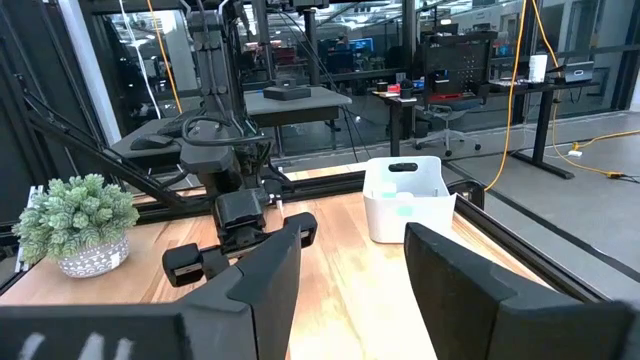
The camera is separated from the spot at pixel (226, 296) by 6.0 cm.
Comparing the spot at pixel (407, 321) with the spot at pixel (84, 64), the nearer to the camera is the spot at pixel (407, 321).
Between the spot at pixel (70, 175) and the spot at pixel (403, 340), the one that comes first in depth is the spot at pixel (403, 340).
Seen from the camera, the spot at pixel (488, 118) lies further off than the spot at pixel (621, 269) by about 197.1 cm.
The spot at pixel (70, 175) and the spot at pixel (621, 269) sit about 226.5 cm from each other.
